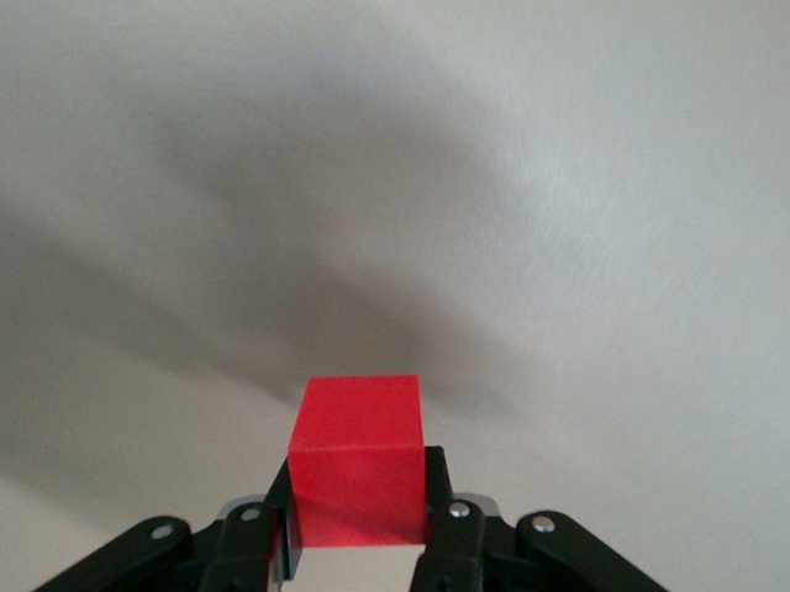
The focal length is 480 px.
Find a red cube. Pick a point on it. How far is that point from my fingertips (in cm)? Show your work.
Where the fingertips would meet: pixel (366, 471), depth ≈ 16.4 cm
Red cube: pixel (358, 459), depth ≈ 12.5 cm
Ahead = object depth - fingertip depth = 12.5 - 16.4 = -3.9 cm
Right of the fingertips ≈ 0.0 cm
Down from the fingertips ≈ -1.7 cm
Straight-line distance = √(ahead² + right² + down²) = √((-3.9)² + 0.0² + (-1.7)²) = 4.3 cm
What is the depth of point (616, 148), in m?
0.165
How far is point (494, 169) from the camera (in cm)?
17.0
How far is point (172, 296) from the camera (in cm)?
19.2
